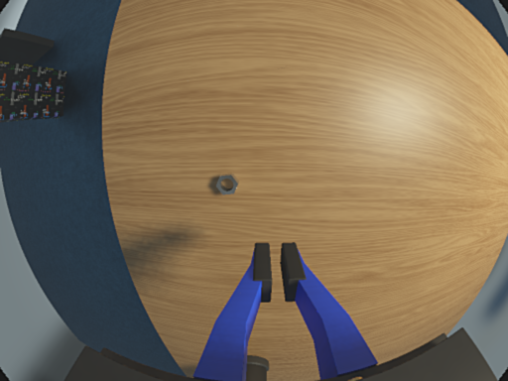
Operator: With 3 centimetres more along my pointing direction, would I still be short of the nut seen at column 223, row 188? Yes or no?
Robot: Yes.
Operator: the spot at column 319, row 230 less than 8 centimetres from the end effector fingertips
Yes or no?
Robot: No.
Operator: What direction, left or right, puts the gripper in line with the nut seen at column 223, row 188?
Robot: left
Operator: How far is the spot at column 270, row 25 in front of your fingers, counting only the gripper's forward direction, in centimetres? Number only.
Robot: 9
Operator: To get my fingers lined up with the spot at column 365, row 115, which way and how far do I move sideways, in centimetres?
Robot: right 10
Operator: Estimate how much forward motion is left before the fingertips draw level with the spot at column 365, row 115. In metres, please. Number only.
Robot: 0.09
